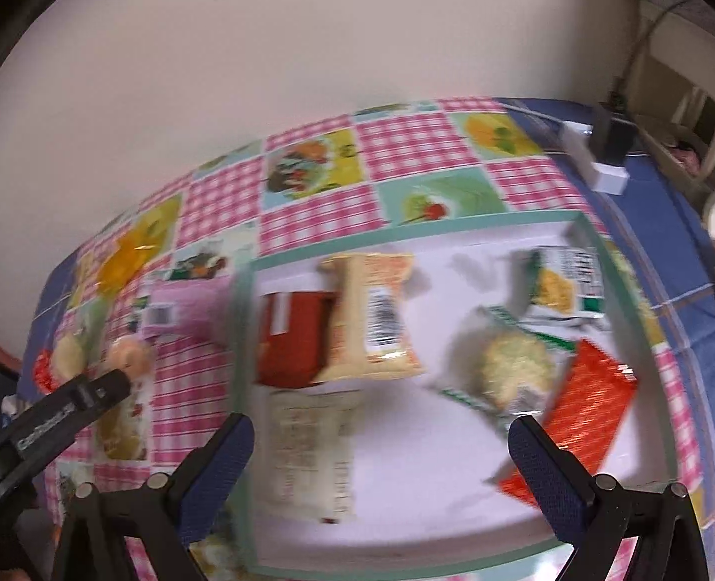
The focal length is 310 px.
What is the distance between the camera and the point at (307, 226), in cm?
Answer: Roughly 29.5 centimeters.
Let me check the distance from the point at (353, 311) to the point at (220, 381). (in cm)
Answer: Straight line: 13.5 centimeters.
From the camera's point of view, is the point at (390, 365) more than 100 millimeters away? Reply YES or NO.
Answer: YES
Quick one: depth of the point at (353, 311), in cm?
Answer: Depth: 18.1 centimeters.
